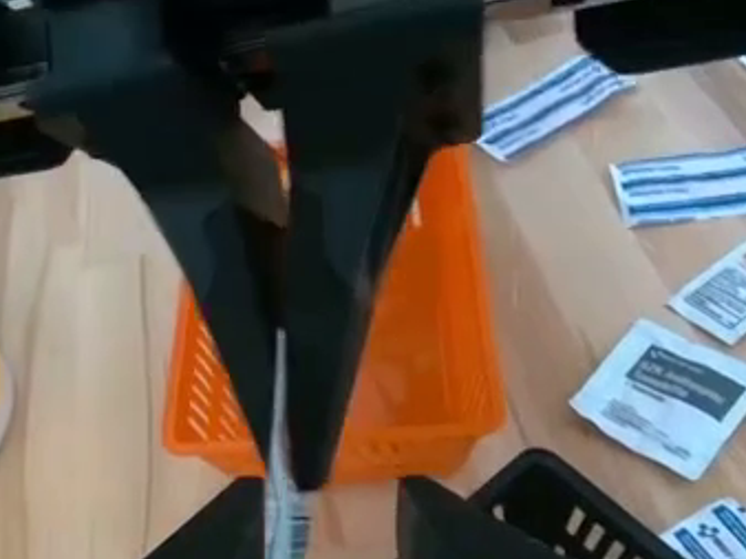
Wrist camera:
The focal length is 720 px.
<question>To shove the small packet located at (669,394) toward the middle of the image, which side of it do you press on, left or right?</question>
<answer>right</answer>
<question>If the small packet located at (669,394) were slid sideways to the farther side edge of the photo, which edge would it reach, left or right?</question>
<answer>left</answer>
